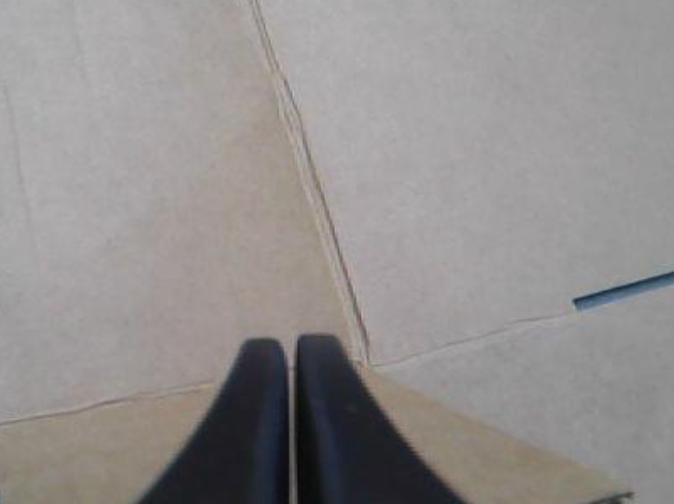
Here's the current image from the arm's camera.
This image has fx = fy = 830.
camera-to-point column 86, row 377 distance (m) = 0.218
3D distance between point column 179, row 66 and point column 86, row 377 (m) = 0.099
estimated 3D distance, point column 236, row 402 to point column 86, row 254 (m) = 0.145
point column 86, row 254 depth from viewpoint (m) = 0.229
farther from viewpoint point column 236, row 402 vs point column 412, row 309 = point column 412, row 309
point column 412, row 309 distance from point column 249, row 136 (m) = 0.070
point column 326, row 227 depth estimate (m) = 0.238
camera depth of point column 249, row 136 (m) = 0.246
